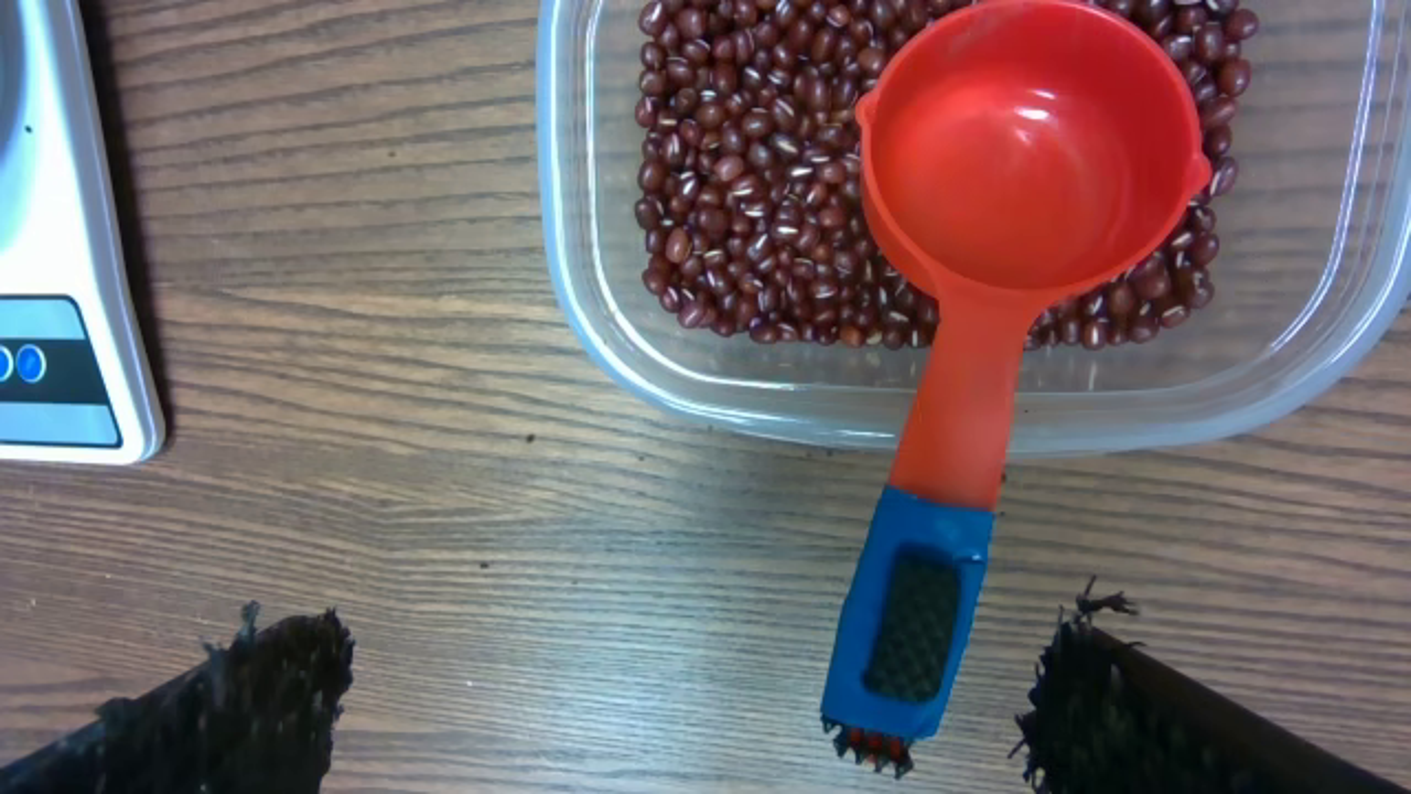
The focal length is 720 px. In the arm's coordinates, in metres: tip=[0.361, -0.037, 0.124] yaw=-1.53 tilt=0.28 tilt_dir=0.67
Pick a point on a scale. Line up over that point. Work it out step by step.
Scale: at (80, 411)
Going straight down, the gripper lands at: (771, 421)
Error right in the picture ~ -0.241 m
Error up in the picture ~ -0.005 m
Picture right, in the arm's axes = (cos(yaw), sin(yaw)) = (cos(-1.53), sin(-1.53)) = (0.041, -0.999)
Picture up, in the arm's axes = (-sin(yaw), cos(yaw)) = (0.999, 0.041)
Move = error right * picture right + error up * picture up = -0.241 * (0.041, -0.999) + (-0.005) * (0.999, 0.041) = (-0.015, 0.241) m
Goal = tip + move = (0.361, -0.037) + (-0.015, 0.241) = (0.346, 0.204) m
Distance to move = sqrt((-0.015)**2 + 0.241**2) = 0.241 m
Lined up before the move (within 0.02 m)? 0.241 >= 0.02, so no
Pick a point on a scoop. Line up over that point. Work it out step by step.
Scoop: at (1037, 168)
Going straight down, the gripper lands at: (771, 421)
Error right in the picture ~ 0.060 m
Error up in the picture ~ 0.071 m
Picture right, in the arm's axes = (cos(yaw), sin(yaw)) = (cos(-1.53), sin(-1.53)) = (0.041, -0.999)
Picture up, in the arm's axes = (-sin(yaw), cos(yaw)) = (0.999, 0.041)
Move = error right * picture right + error up * picture up = 0.060 * (0.041, -0.999) + 0.071 * (0.999, 0.041) = (0.073, -0.057) m
Goal = tip + move = (0.361, -0.037) + (0.073, -0.057) = (0.434, -0.094) m
Distance to move = sqrt(0.073**2 + (-0.057)**2) = 0.093 m
Lined up before the move (within 0.02 m)? 0.093 >= 0.02, so no
